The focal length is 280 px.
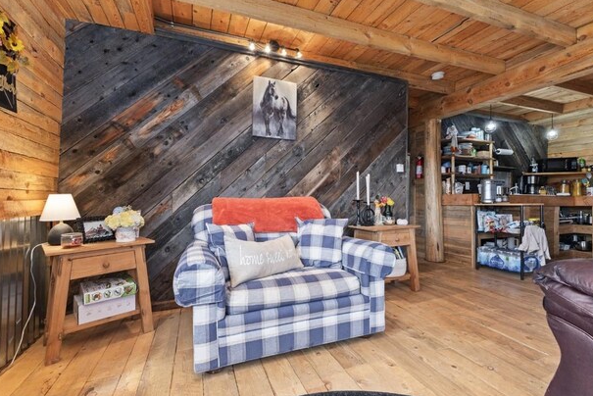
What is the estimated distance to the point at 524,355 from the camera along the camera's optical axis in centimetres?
167

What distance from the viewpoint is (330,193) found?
2980 millimetres

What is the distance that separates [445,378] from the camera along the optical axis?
145 centimetres

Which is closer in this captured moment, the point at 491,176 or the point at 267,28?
the point at 267,28

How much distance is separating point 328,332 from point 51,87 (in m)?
2.55

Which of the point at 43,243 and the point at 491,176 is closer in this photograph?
the point at 43,243

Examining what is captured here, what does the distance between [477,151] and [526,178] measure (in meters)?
1.52

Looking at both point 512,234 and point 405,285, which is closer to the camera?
point 405,285

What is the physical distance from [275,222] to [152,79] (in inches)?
62.9

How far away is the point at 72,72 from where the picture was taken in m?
2.13

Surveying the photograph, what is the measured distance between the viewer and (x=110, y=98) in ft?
7.33

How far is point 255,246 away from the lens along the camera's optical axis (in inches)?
71.1

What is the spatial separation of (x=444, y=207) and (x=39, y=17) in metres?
4.66

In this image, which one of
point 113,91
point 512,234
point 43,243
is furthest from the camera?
point 512,234

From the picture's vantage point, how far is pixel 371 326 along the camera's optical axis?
1.83 meters

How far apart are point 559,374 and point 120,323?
254 cm

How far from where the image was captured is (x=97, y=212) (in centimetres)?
219

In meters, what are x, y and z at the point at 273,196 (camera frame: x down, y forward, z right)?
(-0.01, 2.73, -0.22)

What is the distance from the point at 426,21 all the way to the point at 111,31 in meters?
2.64

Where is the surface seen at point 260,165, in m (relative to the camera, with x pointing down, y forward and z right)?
(-0.31, 2.68, -0.35)

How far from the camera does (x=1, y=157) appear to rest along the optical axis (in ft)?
4.96

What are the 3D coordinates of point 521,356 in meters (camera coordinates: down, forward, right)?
(0.93, 1.66, 1.33)

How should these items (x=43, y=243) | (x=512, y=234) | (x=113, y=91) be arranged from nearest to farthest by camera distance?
(x=43, y=243) < (x=113, y=91) < (x=512, y=234)
